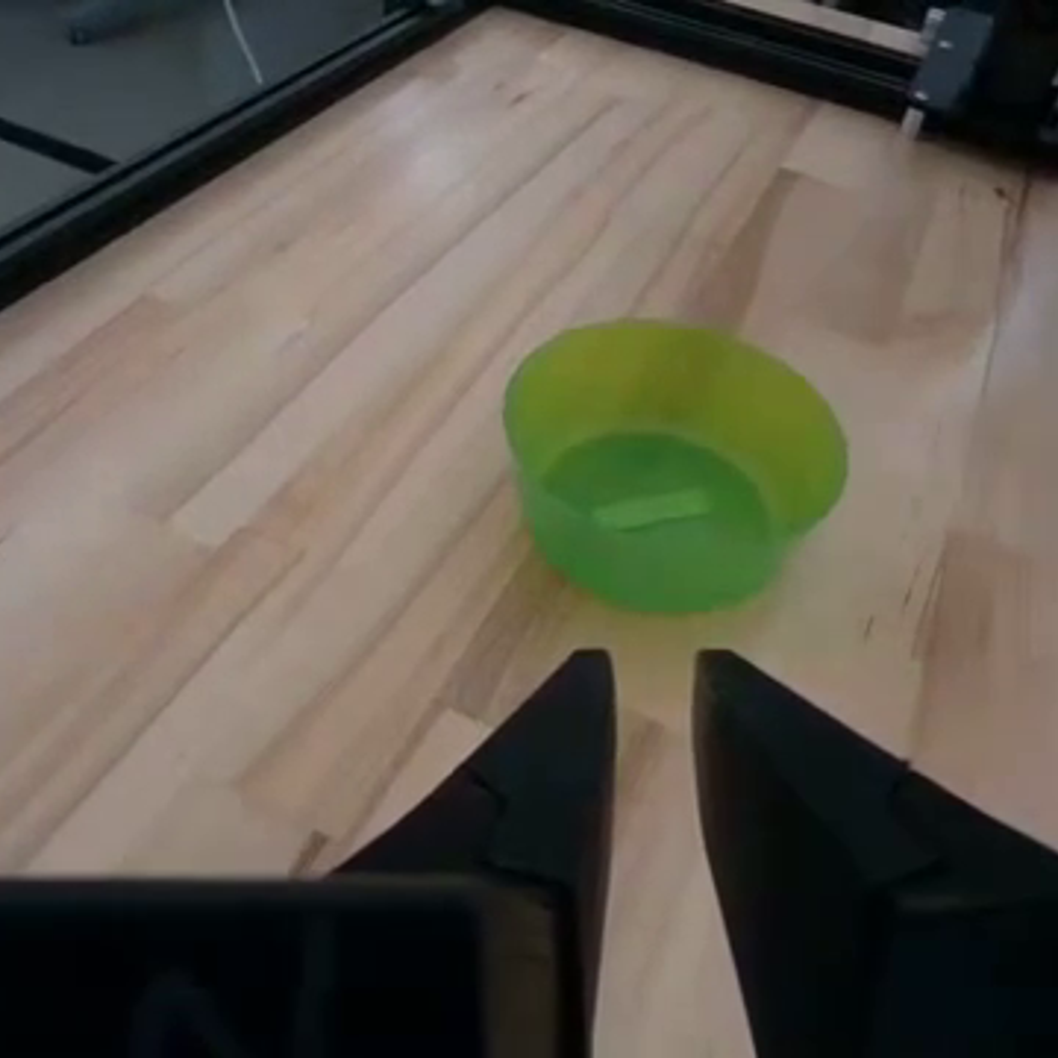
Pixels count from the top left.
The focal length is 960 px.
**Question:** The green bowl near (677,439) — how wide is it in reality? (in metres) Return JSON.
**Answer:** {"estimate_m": 0.118}

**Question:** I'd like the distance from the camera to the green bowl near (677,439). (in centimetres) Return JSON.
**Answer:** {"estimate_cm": 38.3}

